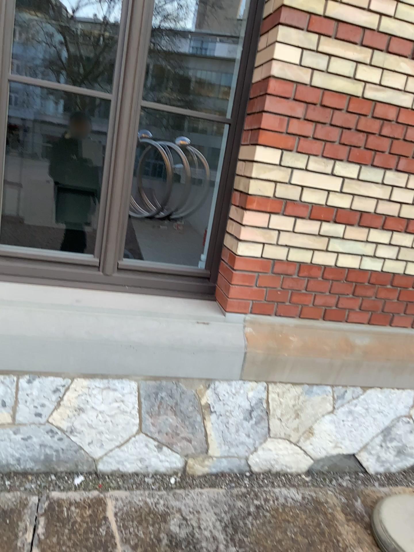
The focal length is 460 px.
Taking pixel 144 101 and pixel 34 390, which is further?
pixel 144 101

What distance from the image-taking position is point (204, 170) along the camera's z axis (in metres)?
2.66

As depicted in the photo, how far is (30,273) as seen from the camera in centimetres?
217

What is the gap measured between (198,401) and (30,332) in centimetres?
83

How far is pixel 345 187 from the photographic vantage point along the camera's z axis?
7.07ft

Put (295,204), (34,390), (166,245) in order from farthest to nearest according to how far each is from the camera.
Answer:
1. (166,245)
2. (295,204)
3. (34,390)

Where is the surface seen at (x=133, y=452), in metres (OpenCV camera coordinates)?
(-0.35, 0.88, 2.19)

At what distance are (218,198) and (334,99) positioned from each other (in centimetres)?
70

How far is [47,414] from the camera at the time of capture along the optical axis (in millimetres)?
2031

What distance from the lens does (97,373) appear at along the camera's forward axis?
2.03m

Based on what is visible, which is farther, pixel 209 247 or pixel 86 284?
pixel 209 247

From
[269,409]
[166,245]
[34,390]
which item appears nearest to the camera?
[34,390]

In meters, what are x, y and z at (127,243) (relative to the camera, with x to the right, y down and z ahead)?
(-0.40, -0.13, 2.32)

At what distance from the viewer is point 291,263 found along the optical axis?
220cm

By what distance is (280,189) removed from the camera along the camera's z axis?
6.88 feet

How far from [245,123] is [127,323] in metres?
1.08

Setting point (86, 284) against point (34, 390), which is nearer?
point (34, 390)

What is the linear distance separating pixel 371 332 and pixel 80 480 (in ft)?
5.25

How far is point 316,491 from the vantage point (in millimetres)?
2279

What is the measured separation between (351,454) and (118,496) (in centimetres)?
128

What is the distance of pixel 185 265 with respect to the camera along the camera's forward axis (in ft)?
7.91

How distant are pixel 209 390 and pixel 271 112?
1.30 m

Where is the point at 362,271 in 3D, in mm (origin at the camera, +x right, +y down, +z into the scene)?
(786, 9, 2305)
